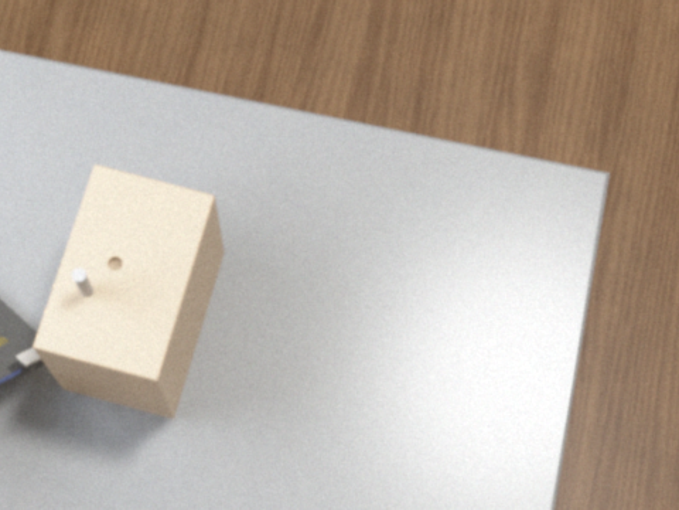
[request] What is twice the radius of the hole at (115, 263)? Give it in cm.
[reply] 0.6
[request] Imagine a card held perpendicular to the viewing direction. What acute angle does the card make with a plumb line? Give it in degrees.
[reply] 73
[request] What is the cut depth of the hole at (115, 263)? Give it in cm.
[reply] 0.5
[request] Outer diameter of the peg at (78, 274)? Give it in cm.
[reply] 0.5
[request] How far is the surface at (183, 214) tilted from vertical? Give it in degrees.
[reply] 90
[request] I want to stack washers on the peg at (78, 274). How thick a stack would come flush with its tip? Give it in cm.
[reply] 2.3
